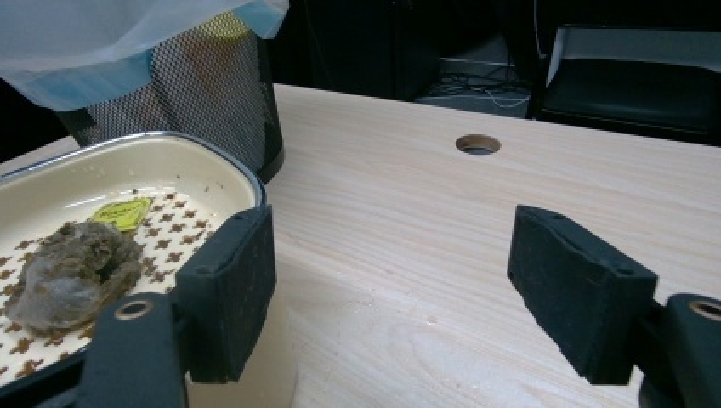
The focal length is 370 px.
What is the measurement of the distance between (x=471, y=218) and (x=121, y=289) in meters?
0.261

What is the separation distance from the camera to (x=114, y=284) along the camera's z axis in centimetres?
14.0

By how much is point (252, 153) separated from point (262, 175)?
1.01 inches

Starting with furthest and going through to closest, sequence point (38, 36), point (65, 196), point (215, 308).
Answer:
1. point (38, 36)
2. point (65, 196)
3. point (215, 308)

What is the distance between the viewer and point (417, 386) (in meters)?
0.208

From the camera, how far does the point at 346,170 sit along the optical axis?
399 millimetres

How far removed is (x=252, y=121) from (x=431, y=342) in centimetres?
26.2

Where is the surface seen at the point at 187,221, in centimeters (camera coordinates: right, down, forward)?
(-8.3, 0.8, 17.9)

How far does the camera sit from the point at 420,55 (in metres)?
1.960

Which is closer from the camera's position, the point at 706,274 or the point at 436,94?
the point at 706,274

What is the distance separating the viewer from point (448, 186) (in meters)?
0.361

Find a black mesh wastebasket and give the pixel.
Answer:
(210, 94)

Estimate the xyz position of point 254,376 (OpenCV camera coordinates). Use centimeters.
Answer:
(-4.4, 7.3, 15.6)

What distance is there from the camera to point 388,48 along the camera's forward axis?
5.573 feet

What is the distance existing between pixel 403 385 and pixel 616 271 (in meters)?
0.171

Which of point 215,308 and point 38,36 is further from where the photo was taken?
point 38,36

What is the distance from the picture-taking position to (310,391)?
0.211 metres

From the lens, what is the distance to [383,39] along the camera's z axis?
167.5 centimetres
